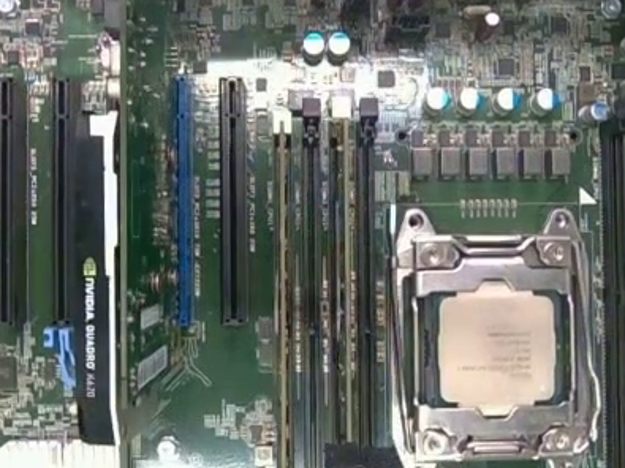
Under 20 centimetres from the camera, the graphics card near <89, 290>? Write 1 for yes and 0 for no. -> 1
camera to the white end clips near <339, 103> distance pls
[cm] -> roughly 21.7 centimetres
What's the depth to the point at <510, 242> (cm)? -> roughly 23.2 centimetres
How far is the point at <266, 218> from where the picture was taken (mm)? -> roughly 234 millimetres
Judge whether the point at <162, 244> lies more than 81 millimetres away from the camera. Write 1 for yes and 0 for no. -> 1
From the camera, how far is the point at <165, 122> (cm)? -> roughly 20.3 centimetres
